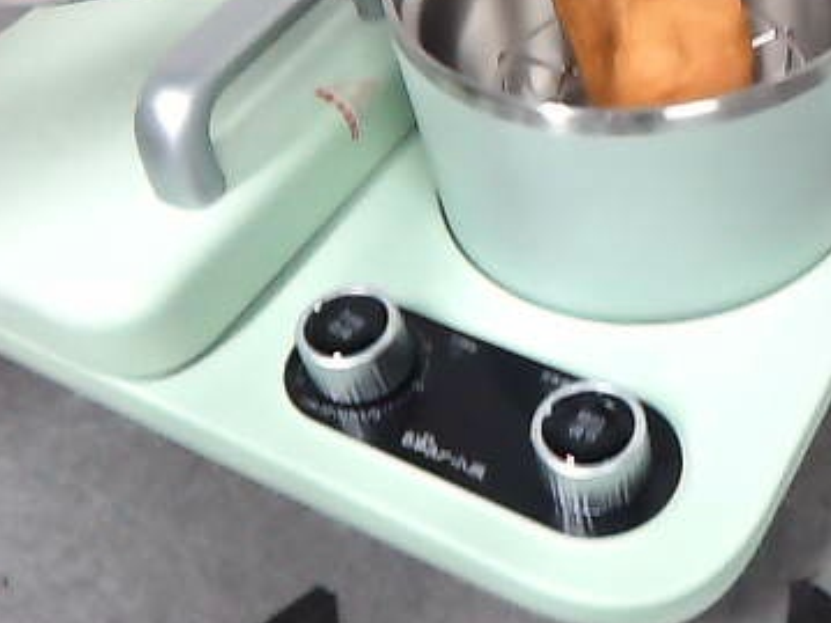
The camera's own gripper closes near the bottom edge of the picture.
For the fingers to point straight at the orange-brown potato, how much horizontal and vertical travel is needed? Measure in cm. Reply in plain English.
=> I'd say 2.6 centimetres to the right and 6.1 centimetres up.
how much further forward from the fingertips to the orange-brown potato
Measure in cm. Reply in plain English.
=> It's 21.9 centimetres.
